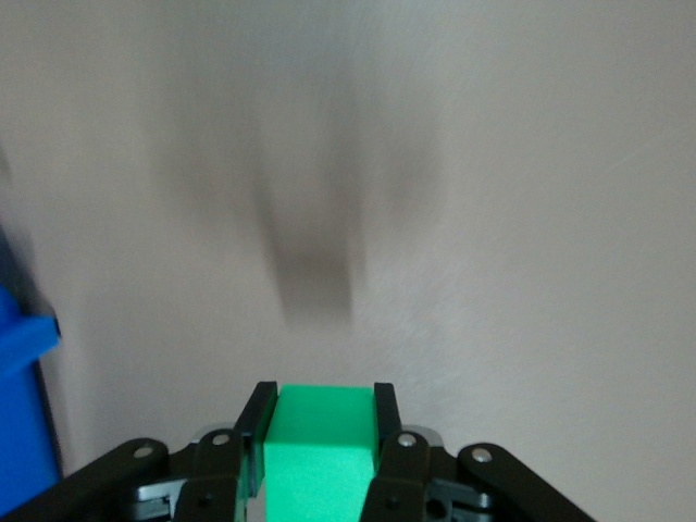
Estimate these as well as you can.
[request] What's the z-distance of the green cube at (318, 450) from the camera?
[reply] ~125 millimetres
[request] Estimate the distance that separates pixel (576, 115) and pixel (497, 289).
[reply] ~90 millimetres
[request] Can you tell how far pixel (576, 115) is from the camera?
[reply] ~194 millimetres
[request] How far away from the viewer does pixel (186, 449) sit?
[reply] ~122 millimetres
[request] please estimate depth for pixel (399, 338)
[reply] ~230 millimetres
